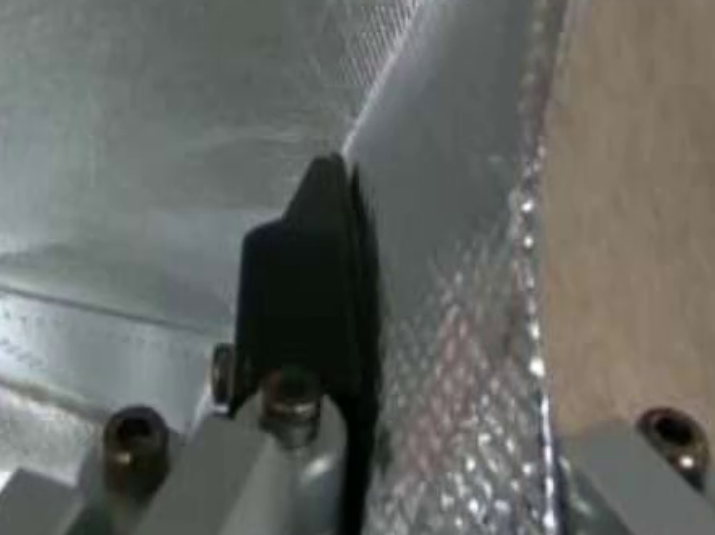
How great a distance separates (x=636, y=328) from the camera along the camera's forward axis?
1.473 feet

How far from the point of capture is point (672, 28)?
0.564 m

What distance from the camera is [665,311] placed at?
1.515 ft

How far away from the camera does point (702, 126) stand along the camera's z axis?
53.8 cm

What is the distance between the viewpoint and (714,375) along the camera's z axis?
18.09 inches

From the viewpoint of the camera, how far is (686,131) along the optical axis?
1.731ft
